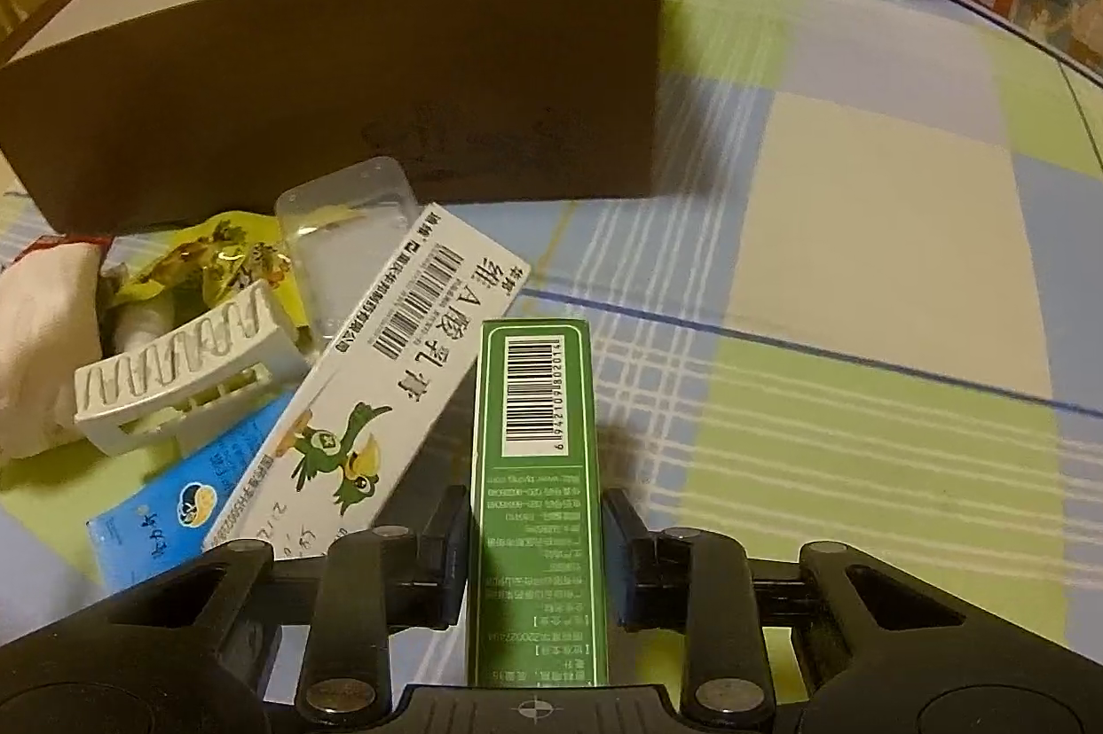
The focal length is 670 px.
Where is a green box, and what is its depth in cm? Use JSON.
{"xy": [538, 562], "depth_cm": 12.6}
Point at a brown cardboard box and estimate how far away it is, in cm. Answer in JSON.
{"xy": [454, 6], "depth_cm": 21.3}
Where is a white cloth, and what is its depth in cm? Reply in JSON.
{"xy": [5, 398], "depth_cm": 18.7}
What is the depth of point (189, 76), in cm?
23.4
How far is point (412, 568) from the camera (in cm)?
9.9
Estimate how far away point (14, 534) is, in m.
0.207
